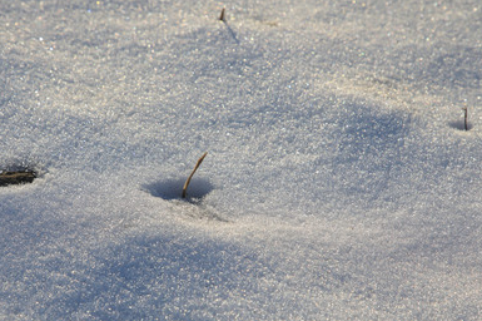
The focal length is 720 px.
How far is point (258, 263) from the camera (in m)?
0.85
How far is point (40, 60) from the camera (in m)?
1.09
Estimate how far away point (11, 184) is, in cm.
92.4
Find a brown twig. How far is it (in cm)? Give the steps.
Location: (192, 174)
Endpoints: (182, 197), (205, 152)
Size in the image = √((205 − 182)² + (197 − 152)²) = 51 px
Actual size ≈ 6.6 cm
Distance from the camera = focal length × actual size / size in the image = 720 × 6.6 / 51 = 93.2 cm
